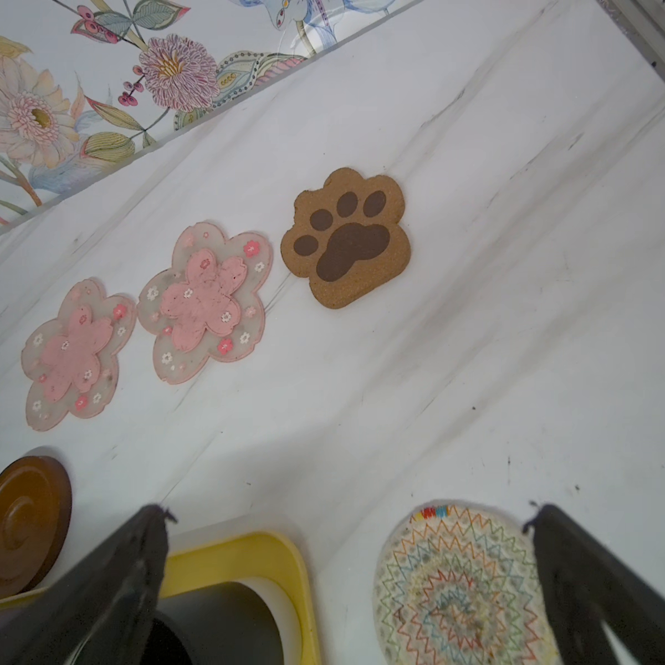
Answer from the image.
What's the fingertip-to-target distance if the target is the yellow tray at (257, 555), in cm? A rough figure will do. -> 20 cm
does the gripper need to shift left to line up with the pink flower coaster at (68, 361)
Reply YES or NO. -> YES
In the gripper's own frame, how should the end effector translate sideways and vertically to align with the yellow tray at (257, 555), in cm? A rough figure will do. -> left by 6 cm and down by 17 cm
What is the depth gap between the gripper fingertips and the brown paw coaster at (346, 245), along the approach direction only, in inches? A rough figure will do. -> 10 in
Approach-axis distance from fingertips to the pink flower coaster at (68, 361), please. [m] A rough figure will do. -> 0.27 m
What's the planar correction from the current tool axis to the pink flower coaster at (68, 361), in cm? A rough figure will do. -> left by 29 cm and down by 13 cm
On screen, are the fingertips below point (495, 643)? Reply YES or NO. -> NO
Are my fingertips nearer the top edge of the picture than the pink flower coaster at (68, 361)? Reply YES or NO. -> NO
